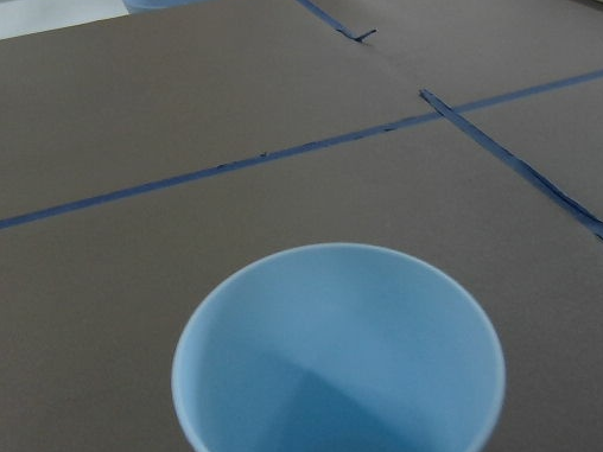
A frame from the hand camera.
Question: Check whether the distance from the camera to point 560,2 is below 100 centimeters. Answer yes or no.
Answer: yes

